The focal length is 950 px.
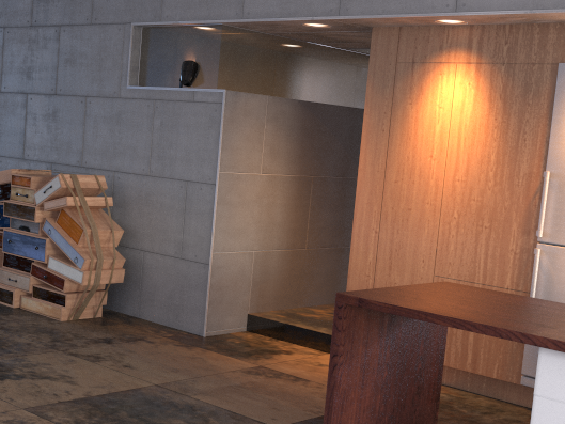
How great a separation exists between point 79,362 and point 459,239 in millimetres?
2977

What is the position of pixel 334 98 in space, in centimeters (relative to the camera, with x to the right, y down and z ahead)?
(52, -113, 955)

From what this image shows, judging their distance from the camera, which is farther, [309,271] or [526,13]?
[309,271]

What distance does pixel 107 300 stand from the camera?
29.7ft

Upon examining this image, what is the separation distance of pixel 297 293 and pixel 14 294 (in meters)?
2.68

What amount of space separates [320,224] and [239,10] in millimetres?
2378

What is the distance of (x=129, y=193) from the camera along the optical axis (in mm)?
8835

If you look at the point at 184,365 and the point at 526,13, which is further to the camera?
the point at 184,365

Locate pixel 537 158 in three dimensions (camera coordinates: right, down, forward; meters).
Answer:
(1.79, -0.37, 6.78)

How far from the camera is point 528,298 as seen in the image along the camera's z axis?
5.58 m

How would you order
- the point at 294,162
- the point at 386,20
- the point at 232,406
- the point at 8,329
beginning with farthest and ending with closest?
the point at 294,162, the point at 8,329, the point at 386,20, the point at 232,406

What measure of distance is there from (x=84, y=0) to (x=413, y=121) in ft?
12.3

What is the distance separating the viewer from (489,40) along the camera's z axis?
702cm

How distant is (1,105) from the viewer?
1020 cm

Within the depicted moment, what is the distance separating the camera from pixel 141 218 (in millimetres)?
8730

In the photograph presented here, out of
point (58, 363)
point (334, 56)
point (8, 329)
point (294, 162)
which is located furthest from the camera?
point (334, 56)

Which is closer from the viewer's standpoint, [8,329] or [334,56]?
[8,329]

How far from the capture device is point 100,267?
325 inches

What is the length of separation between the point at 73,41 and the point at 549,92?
15.9 feet

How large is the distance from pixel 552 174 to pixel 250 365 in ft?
8.66

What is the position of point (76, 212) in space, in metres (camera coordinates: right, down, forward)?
(-1.86, 0.00, 8.45)

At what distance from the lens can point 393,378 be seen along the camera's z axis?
18.3 feet

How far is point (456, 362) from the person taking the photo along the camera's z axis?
23.6 feet
